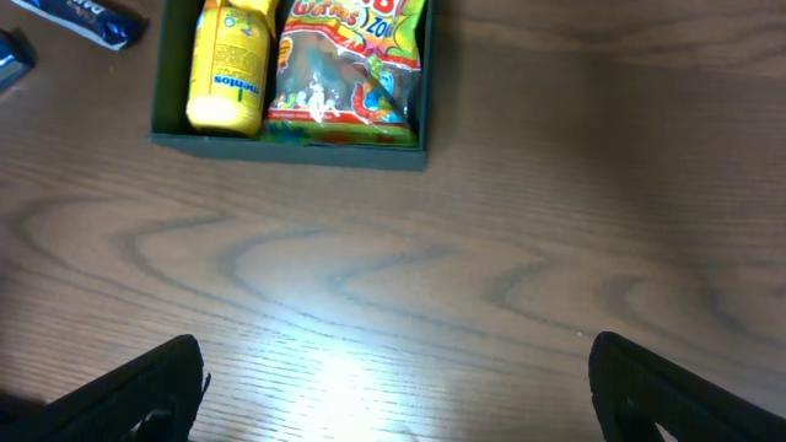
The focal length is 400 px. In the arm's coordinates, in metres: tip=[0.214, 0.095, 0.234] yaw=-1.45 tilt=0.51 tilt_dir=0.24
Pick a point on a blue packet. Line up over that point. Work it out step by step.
Blue packet: at (111, 26)
Where the gripper would land: (409, 284)
Error right in the picture ≈ -0.260 m
Error up in the picture ≈ 0.220 m
Picture right, in the arm's axes = (cos(yaw), sin(yaw)) = (cos(-1.45), sin(-1.45)) = (0.121, -0.993)
Picture up, in the arm's axes = (-sin(yaw), cos(yaw)) = (0.993, 0.121)
Move = error right * picture right + error up * picture up = -0.260 * (0.121, -0.993) + 0.220 * (0.993, 0.121) = (0.187, 0.285) m
Goal = tip + move = (0.214, 0.095) + (0.187, 0.285) = (0.401, 0.380) m
Distance to move = sqrt(0.187^2 + 0.285^2) = 0.341 m
Lined up before the move (within 0.02 m)? 0.341 >= 0.02, so no
